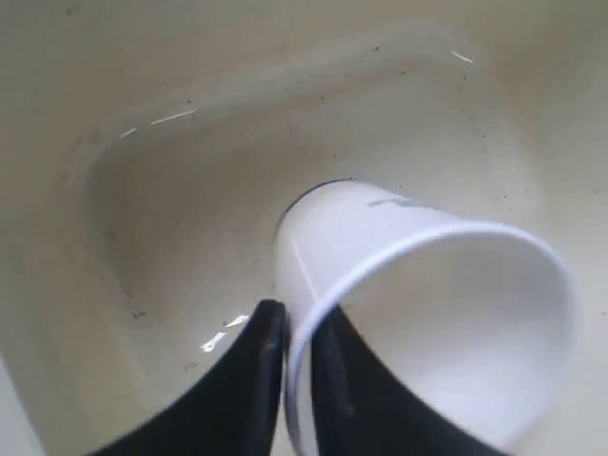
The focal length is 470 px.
Where in the image do you see the bin floor, and how far from the camera (in centimetres)? (Use "None" if it's out of view.)
(190, 210), 21 cm
Now find how far the spot at (337, 333) is from the spot at (319, 122). In centimetres, please.
15 cm
